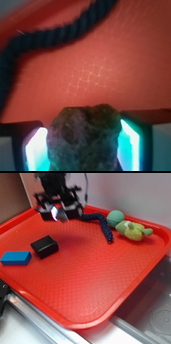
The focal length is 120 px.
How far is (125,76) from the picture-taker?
0.364ft

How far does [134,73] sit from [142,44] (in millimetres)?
29

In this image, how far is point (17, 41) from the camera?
0.114 m

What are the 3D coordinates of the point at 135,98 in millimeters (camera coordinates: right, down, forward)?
(46, 12, 109)

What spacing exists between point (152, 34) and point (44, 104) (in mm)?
125

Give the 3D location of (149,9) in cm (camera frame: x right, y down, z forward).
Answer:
(6.3, -7.4, 11.0)

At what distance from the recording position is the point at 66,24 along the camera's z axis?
11.3 cm

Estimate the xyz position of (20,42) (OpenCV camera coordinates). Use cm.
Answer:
(-6.6, -4.3, 11.4)

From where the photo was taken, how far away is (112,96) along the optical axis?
11.1 centimetres

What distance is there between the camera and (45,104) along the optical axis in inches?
4.50

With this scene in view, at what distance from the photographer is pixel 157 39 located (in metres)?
0.110

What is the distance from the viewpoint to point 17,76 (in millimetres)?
117

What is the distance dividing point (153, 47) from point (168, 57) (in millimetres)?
16

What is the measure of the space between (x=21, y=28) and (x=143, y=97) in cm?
13.8

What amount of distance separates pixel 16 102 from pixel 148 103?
129mm

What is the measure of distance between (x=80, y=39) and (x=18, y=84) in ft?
0.255

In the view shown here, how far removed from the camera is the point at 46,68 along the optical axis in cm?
11.6

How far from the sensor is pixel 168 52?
0.354ft
